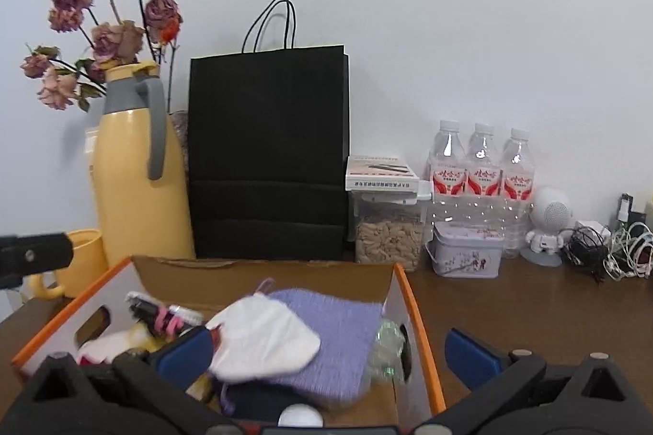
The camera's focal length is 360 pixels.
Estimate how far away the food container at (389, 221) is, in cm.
53.2
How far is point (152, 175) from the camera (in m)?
0.399
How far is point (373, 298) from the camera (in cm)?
40.5
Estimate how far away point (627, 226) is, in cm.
51.6
